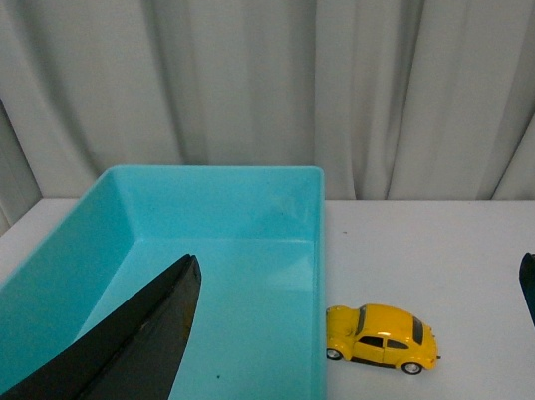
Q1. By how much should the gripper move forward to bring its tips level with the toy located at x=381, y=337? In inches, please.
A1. 5.8 inches

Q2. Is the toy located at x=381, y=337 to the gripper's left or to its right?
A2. right

